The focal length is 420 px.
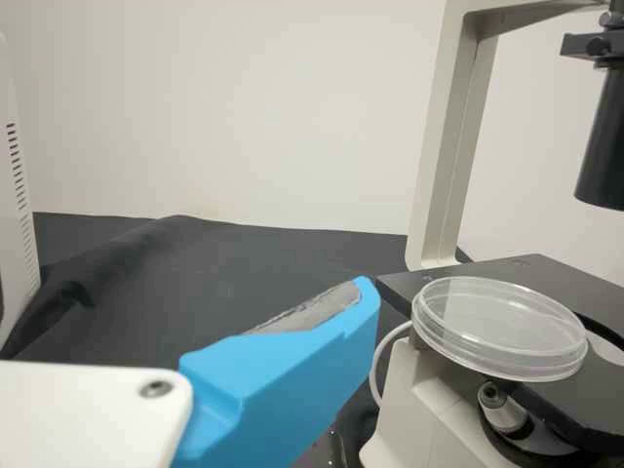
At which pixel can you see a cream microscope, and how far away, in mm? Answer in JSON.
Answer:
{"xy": [453, 146], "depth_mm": 310}

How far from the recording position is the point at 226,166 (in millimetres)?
975

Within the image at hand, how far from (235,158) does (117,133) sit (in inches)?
10.77

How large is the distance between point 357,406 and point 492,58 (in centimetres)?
32.9

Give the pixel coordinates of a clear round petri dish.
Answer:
(499, 327)

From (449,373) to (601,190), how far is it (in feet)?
0.604

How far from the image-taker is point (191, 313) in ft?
1.978

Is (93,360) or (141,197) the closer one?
(93,360)

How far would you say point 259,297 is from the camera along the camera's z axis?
653mm

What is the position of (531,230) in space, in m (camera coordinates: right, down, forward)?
(0.493, -0.009, 0.944)

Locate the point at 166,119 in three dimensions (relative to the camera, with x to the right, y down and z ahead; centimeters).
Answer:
(-31.5, -25.7, 95.1)

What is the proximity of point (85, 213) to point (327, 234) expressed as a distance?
0.598 metres

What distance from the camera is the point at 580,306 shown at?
28.1 centimetres

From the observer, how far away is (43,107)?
37.99 inches

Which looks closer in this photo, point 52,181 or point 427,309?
point 427,309

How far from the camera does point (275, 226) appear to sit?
100.8 centimetres

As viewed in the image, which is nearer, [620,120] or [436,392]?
[620,120]

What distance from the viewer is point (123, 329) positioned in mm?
564

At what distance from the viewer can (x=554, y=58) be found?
828 mm
